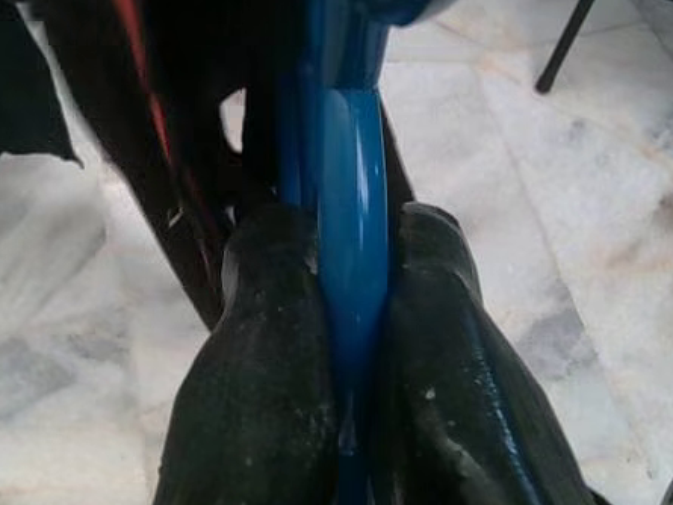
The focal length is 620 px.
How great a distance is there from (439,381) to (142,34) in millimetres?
67

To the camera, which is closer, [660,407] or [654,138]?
[660,407]

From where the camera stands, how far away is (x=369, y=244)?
0.245 ft

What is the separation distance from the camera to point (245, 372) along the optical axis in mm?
61

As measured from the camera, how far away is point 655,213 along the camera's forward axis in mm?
926

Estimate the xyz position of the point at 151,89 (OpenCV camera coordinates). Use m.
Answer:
(-0.032, -0.028, 0.102)

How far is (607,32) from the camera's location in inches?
42.60

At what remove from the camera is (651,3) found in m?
1.11

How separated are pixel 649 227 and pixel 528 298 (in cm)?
21.5

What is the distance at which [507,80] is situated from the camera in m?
1.04

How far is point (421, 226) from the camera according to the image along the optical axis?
8.8 centimetres

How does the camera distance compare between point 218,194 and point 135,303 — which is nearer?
point 218,194

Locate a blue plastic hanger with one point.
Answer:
(350, 176)

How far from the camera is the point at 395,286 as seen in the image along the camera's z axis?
0.08 metres

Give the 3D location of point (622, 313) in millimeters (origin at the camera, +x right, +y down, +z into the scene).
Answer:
(387, 82, 865)

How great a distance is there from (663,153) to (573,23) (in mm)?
244

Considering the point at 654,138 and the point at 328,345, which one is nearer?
the point at 328,345

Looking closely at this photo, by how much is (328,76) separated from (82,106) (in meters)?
0.06
